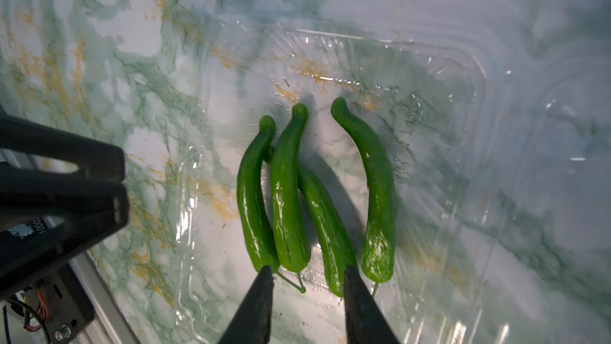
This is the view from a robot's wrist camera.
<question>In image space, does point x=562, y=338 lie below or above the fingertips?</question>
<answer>Below.</answer>
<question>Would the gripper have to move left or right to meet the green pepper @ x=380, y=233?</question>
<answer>right</answer>
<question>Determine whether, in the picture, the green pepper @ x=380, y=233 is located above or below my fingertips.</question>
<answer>Above.</answer>
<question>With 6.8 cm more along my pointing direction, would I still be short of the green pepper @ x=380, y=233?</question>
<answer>No.</answer>
